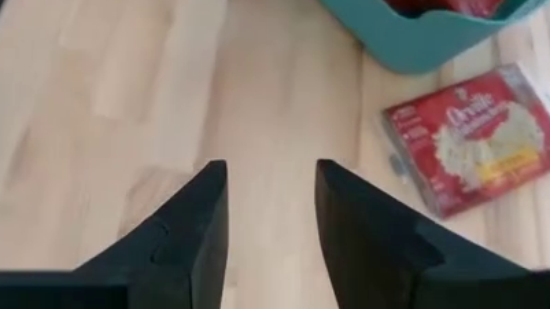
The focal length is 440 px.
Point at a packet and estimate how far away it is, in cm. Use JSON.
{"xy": [479, 136], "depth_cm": 39.0}
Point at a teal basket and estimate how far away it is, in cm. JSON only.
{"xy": [412, 44], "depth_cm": 36.7}
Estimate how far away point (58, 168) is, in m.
0.344
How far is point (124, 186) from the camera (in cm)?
34.6
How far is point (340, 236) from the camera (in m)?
0.086
